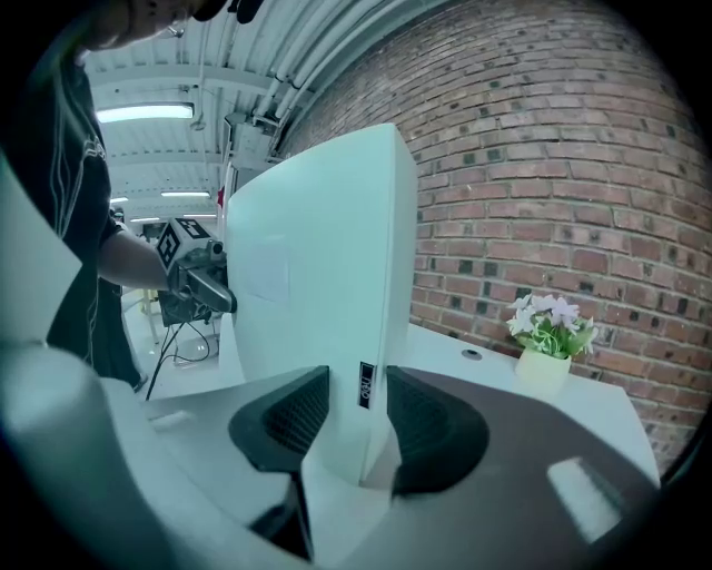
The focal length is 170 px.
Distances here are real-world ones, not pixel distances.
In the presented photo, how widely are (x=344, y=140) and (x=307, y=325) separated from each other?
0.451ft

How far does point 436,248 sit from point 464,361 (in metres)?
0.366

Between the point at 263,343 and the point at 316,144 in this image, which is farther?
the point at 316,144

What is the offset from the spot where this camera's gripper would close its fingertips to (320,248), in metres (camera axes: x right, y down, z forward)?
(-0.016, -0.076, 0.007)

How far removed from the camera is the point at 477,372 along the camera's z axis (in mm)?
315

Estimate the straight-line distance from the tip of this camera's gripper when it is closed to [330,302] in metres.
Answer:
0.041

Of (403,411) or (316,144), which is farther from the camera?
(316,144)

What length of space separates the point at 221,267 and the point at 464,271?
2.010 ft

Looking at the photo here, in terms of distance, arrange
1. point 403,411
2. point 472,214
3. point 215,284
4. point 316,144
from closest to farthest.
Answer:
point 403,411, point 215,284, point 472,214, point 316,144

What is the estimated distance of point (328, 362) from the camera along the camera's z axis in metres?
0.114

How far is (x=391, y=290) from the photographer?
0.100m

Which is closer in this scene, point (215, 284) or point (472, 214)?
point (215, 284)

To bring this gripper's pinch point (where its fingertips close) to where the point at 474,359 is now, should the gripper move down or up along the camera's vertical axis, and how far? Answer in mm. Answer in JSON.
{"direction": "down", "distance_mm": 148}

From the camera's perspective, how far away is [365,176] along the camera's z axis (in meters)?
0.098

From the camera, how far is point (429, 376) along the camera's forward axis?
0.086 meters

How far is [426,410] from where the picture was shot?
2.56 inches

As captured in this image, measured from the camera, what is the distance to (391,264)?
0.322 ft

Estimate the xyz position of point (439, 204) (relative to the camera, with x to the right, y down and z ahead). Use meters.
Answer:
(0.294, -0.272, 0.516)

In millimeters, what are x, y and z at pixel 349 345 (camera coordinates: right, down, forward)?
(-3, 42, 107)

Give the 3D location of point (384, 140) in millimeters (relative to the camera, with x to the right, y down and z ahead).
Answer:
(19, -90, 88)

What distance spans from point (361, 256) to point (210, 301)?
208mm

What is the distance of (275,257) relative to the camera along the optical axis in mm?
132

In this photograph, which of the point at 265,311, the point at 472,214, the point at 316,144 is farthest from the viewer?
the point at 316,144

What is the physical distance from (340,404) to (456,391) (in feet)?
0.272

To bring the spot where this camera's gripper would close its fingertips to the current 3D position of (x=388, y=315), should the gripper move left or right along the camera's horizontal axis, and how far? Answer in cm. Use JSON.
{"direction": "right", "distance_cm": 2.8}

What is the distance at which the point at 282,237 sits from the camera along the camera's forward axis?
0.127 m

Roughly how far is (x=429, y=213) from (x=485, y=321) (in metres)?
0.406
